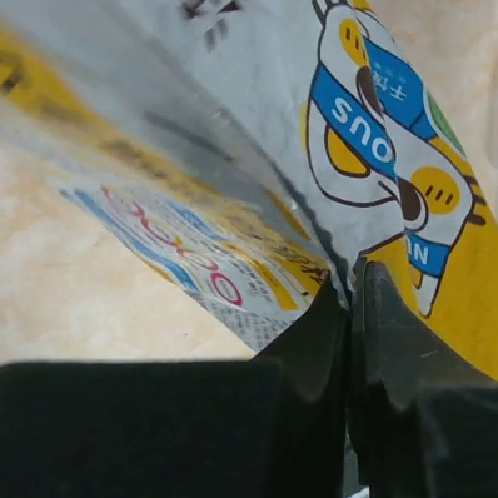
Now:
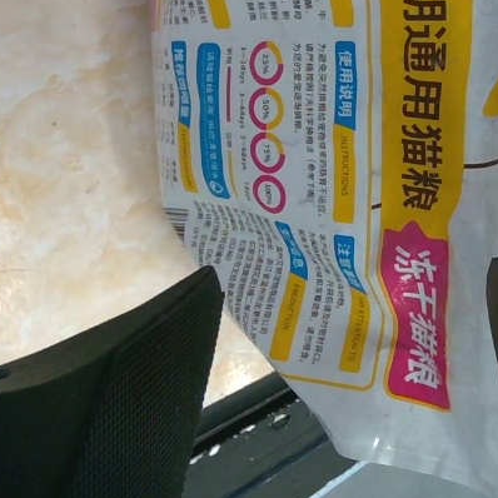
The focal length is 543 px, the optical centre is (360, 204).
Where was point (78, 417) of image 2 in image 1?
on the gripper
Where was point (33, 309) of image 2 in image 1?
[80, 299]
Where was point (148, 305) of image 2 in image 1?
on the gripper
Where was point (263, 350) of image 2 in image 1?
hidden
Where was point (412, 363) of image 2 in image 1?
hidden
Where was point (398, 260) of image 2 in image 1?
hidden
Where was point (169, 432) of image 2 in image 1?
on the gripper
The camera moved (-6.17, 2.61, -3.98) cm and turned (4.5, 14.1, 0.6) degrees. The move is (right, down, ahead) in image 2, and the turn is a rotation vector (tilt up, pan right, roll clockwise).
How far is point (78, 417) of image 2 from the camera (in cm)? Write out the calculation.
In image 1: it moves with the camera, so can't triangulate
Estimated depth ≈ 7.0 cm
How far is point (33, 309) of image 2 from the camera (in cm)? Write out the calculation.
In image 1: (80, 299)
Lens distortion: small
With the camera's turn undone = (80, 299) rotated by (-4.5, -14.1, -0.6) degrees = (-125, 370)
Parallax in x = -125 - 33 = -158 px
Pixels from centre = -125 - 360 = -485 px
Depth = (focal length × move right - pixels from centre × move ahead) / parallax = (543 × (-6.17) - (-485) × (-3.98)) / (-158) = (-3350.31 - 1930.3) / (-158) = -5280.61 / (-158) = 33.4 cm
